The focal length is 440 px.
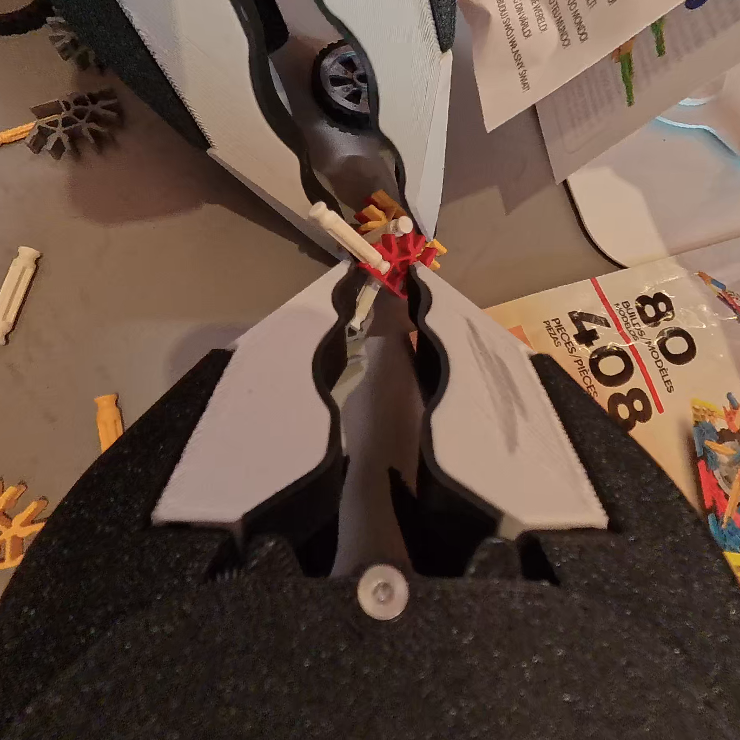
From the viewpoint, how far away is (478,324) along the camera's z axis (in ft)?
0.34

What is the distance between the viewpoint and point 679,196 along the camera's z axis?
7.71 inches

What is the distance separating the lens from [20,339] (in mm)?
148

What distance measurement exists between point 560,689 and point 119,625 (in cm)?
5.0

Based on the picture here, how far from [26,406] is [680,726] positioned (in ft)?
0.56

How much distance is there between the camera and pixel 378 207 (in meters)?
0.16

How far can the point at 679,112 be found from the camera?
0.20m

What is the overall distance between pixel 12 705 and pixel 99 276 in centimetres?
13.7

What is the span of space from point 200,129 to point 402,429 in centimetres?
11.5

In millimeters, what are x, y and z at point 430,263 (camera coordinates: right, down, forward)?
(24, -41, 158)

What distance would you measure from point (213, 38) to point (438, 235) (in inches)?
4.19

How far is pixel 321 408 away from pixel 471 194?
14.3 centimetres

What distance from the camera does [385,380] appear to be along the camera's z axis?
0.536 feet

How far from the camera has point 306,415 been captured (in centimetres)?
8.2

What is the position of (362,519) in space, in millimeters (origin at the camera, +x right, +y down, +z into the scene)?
(-2, 48, 153)

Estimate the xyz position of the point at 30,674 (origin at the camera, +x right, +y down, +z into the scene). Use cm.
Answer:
(-3.7, 3.2, 5.4)

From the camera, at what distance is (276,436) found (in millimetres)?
78

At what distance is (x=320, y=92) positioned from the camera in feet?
0.58
